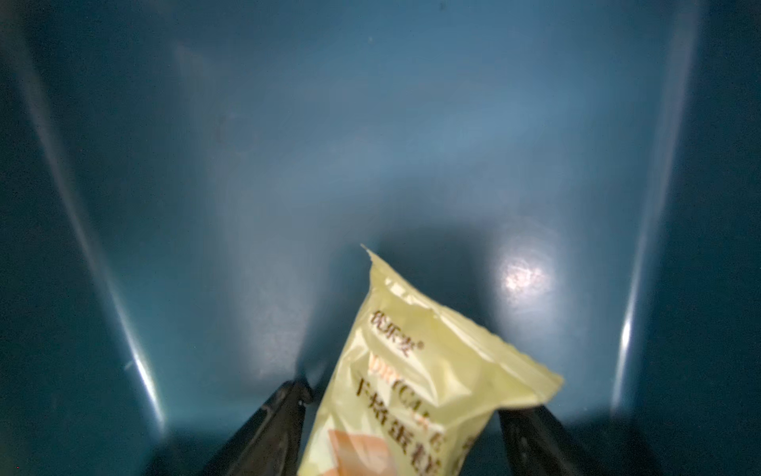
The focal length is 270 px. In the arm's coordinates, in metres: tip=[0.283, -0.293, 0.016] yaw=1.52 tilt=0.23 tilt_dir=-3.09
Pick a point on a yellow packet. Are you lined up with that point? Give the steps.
Yellow packet: pixel (421, 410)
Going straight down, the gripper lands at: (390, 386)
Gap right in the picture ≈ 0.007 m
Gap up in the picture ≈ 0.022 m (measured in the arm's xy plane; from this camera angle, the point appears below the landing spot)
Picture right, in the arm's axes = (cos(yaw), sin(yaw)) = (cos(1.52), sin(1.52)) = (0.051, 0.999)
Picture up, in the arm's axes = (-sin(yaw), cos(yaw)) = (-0.999, 0.051)
Move = gap right × picture right + gap up × picture up = 0.007 × (0.051, 0.999) + 0.022 × (-0.999, 0.051) = (-0.022, 0.008) m
Target = tip + move = (0.283, -0.293) + (-0.022, 0.008) = (0.261, -0.285) m
Length of the move = √((-0.022)² + 0.008²) = 0.023 m
Lined up (within 0.02 m)? 0.023 ≥ 0.02, so no
